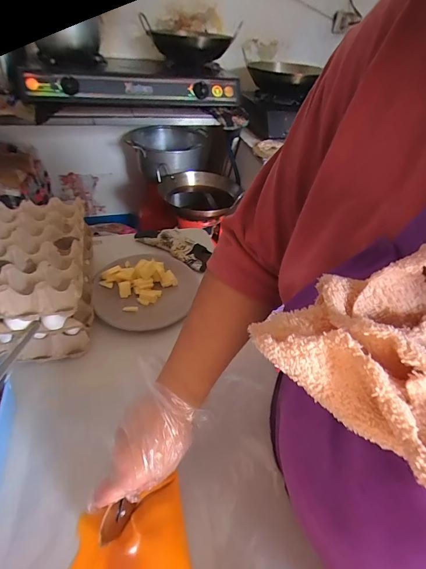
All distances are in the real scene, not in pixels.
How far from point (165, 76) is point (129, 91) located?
0.14m

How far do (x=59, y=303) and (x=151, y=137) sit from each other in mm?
1266

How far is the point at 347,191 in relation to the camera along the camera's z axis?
0.20m

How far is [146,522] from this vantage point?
35.0cm

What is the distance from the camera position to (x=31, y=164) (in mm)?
1331

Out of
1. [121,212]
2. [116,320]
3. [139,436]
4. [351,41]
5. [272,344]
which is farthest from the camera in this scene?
[121,212]

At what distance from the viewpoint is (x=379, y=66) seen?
18.0 cm

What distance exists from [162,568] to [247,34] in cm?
160.4

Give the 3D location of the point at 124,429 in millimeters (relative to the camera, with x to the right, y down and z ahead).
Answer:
(-91, 149, 332)

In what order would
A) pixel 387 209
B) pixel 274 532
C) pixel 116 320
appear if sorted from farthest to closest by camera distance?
pixel 116 320
pixel 274 532
pixel 387 209

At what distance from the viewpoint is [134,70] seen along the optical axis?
106.8 centimetres

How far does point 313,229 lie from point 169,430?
230mm

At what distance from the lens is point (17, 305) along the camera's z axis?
44.1 centimetres

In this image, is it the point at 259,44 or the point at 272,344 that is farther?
the point at 259,44

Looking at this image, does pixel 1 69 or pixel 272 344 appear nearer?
pixel 272 344

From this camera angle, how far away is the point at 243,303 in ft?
1.11

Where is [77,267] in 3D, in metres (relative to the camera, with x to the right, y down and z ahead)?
(-0.204, -0.025, 0.485)

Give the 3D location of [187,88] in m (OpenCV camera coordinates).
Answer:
(-0.091, -0.689, 1.136)

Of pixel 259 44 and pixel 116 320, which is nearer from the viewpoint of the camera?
pixel 116 320

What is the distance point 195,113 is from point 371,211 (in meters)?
1.10

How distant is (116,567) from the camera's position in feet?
1.08

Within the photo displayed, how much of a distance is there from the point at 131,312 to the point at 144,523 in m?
0.34

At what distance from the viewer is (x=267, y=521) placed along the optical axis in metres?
0.38
